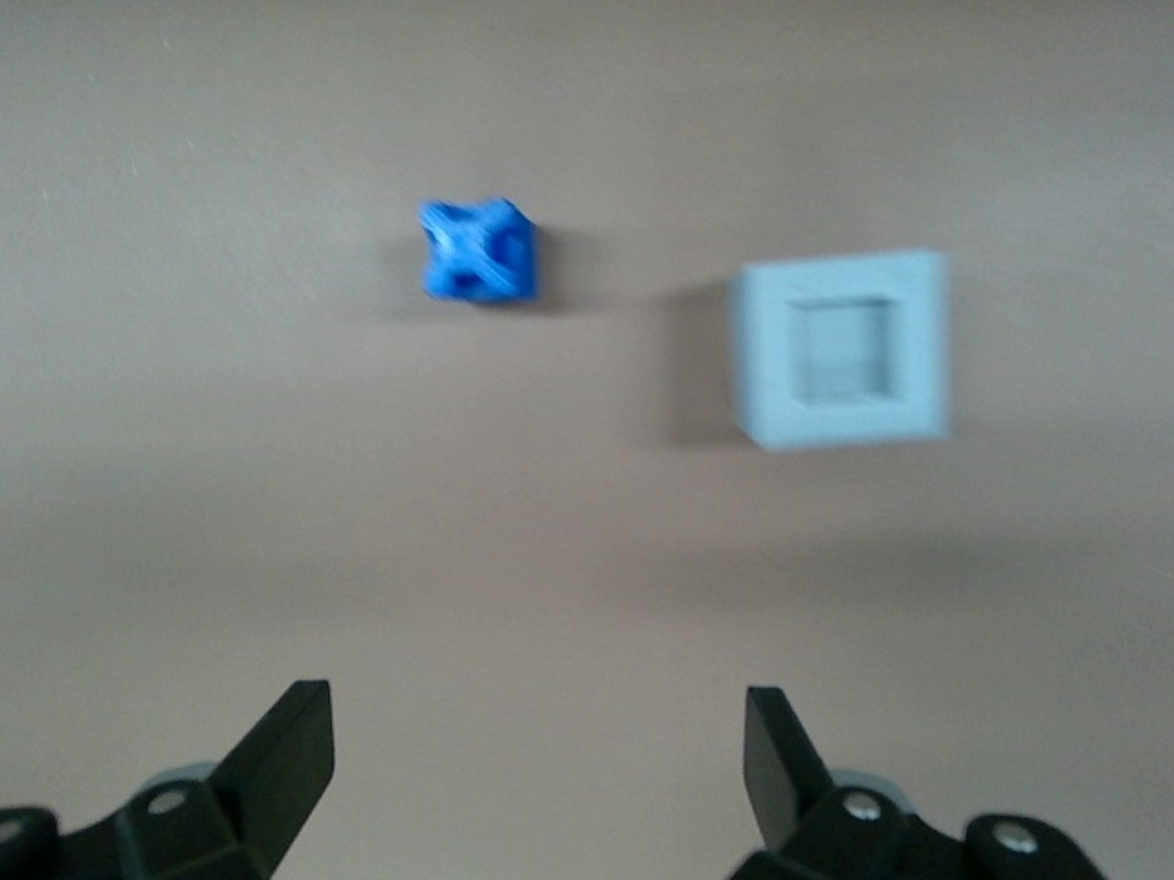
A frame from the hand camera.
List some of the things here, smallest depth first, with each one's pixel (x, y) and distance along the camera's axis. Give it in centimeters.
1. blue plastic star block: [481, 253], 34.6 cm
2. light blue square block: [852, 349], 37.5 cm

